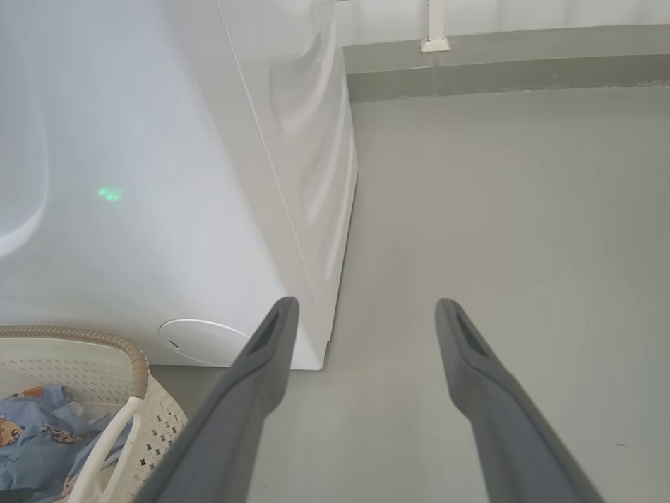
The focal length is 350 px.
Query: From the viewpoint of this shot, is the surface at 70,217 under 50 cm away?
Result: Yep.
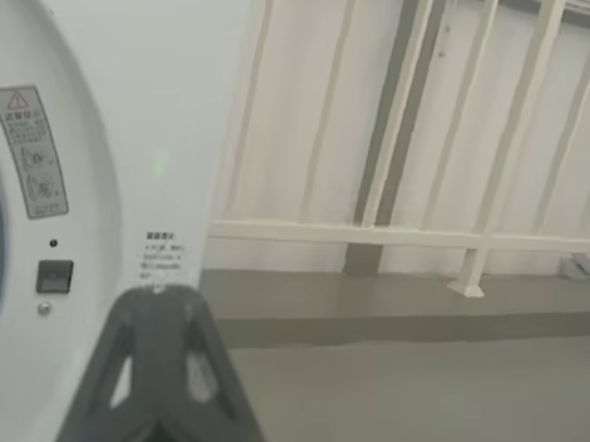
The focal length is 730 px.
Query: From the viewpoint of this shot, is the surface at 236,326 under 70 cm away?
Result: Nope.
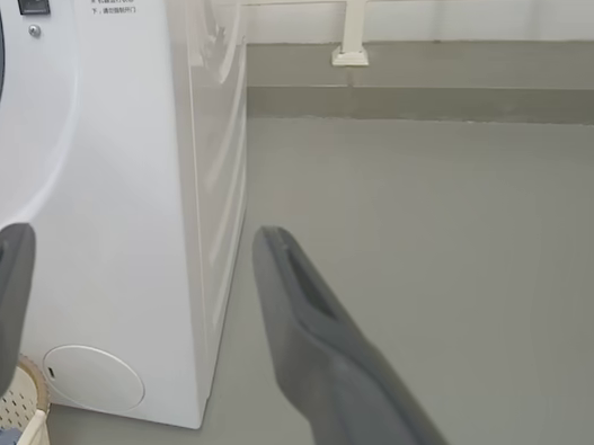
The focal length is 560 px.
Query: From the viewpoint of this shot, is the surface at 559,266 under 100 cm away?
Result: Yep.
